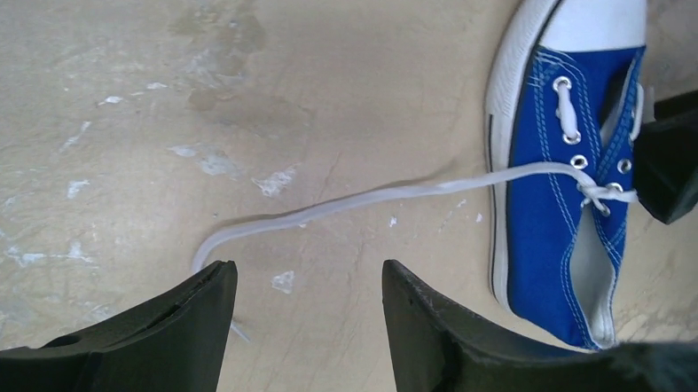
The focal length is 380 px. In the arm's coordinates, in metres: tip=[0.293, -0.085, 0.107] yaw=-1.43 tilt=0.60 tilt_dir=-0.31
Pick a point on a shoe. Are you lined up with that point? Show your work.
Shoe: at (563, 91)
Where the gripper would land if lowered straight down: (270, 200)
Offset right in the picture ~ 0.169 m
Offset up in the picture ~ 0.066 m
Picture right, in the arm's axes = (cos(yaw), sin(yaw)) = (cos(-1.43), sin(-1.43)) = (0.140, -0.990)
Picture up, in the arm's axes = (-sin(yaw), cos(yaw)) = (0.990, 0.140)
Move = offset right * picture right + offset up * picture up = 0.169 * (0.140, -0.990) + 0.066 * (0.990, 0.140) = (0.089, -0.158) m
Goal = tip + move = (0.293, -0.085) + (0.089, -0.158) = (0.382, -0.243) m
Length of the move = sqrt(0.089**2 + (-0.158)**2) = 0.181 m
Lined up (within 0.02 m)? 0.181 >= 0.02, so no
